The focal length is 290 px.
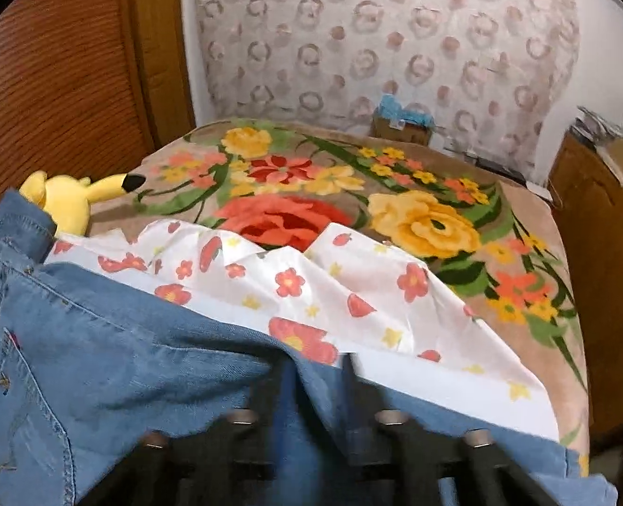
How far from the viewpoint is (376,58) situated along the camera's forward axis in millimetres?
1378

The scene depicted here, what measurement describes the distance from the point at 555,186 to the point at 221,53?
222.8cm

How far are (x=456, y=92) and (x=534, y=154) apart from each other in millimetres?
582

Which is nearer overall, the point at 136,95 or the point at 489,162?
the point at 136,95

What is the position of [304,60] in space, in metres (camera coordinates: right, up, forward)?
(-0.043, 1.154, 1.503)

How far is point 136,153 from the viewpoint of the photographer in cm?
86.5

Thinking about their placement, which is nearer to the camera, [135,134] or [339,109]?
[135,134]

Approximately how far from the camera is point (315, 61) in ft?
4.896

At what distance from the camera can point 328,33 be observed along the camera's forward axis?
4.429ft

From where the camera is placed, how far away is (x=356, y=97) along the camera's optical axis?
1.577 metres

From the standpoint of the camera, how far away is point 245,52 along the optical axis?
154.8cm

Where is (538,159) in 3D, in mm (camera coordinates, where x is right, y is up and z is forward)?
(1328, 604, 1320)

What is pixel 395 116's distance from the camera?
1.526 meters

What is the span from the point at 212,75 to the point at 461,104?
1.570m

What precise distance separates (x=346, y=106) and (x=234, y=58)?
31.68 inches

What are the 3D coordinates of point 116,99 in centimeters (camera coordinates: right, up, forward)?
(-60.9, 51.2, 70.3)

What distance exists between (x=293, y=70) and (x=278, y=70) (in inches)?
3.67

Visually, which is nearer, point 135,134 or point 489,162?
point 135,134

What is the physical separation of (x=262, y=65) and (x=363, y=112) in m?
0.701

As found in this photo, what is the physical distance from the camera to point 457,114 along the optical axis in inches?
55.75

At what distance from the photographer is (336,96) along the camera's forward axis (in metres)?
1.610
